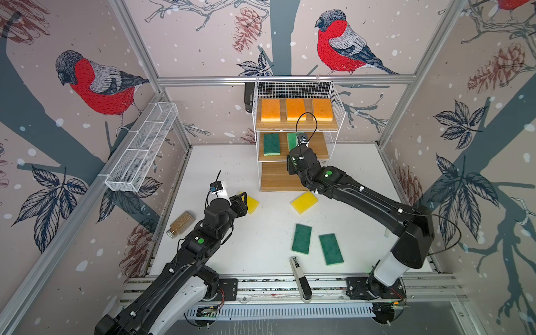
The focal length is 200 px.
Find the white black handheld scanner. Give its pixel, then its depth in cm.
(305, 292), 69.2 cm
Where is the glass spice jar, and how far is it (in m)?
(184, 221), 0.878 m
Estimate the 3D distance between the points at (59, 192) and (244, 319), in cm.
67.3
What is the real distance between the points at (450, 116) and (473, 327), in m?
0.73
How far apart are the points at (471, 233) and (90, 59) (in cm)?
136.5
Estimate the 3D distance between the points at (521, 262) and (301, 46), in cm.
99.9
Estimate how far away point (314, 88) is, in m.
0.80
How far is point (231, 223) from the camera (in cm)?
64.9
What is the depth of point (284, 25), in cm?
81.7
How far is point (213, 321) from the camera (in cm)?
68.9
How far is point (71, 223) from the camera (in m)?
0.54
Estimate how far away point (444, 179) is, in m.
0.80
